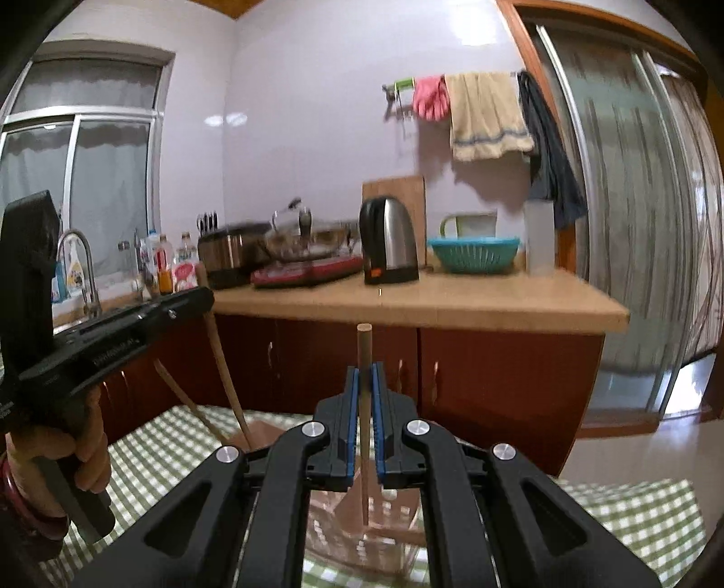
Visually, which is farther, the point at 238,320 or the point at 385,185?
the point at 385,185

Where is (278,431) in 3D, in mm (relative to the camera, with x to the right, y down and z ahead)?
(-88, 130, 256)

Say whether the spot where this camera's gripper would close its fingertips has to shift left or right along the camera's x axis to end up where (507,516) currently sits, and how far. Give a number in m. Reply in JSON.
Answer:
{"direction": "right", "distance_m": 0.031}

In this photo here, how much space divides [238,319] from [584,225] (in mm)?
1293

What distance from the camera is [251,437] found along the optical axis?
25.1 cm

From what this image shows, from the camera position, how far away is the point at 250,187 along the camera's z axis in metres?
1.35

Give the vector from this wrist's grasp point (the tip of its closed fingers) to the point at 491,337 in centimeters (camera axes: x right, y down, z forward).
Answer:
(22.9, 2.1, 33.4)

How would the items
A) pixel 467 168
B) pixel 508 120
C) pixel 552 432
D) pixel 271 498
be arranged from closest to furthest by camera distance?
pixel 271 498
pixel 552 432
pixel 508 120
pixel 467 168

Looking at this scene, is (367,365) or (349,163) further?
(349,163)

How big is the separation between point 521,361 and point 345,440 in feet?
1.58

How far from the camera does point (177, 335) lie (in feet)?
2.47

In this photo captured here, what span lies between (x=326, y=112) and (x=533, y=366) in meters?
1.28

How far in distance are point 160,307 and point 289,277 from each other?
2.114 feet

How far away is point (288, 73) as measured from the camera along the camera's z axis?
3.520ft

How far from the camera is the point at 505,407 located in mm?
481

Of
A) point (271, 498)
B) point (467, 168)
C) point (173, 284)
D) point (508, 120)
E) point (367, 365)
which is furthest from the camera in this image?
point (173, 284)

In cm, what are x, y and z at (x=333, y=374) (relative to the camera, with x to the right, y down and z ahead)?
(-7.3, 16.4, 64.2)

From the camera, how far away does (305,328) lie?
644 mm

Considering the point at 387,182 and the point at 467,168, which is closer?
the point at 467,168

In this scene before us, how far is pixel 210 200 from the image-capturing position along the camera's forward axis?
4.547 ft

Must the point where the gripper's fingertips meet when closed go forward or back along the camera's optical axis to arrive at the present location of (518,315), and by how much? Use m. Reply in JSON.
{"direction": "forward", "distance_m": 0.286}

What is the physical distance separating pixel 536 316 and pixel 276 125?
1447 mm

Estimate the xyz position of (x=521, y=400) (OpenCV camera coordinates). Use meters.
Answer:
(0.311, 0.188, 0.464)

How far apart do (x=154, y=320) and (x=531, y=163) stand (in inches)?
41.99

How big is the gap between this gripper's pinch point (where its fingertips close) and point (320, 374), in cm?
55.8

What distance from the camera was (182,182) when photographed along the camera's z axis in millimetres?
1194

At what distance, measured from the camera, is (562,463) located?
0.44 meters
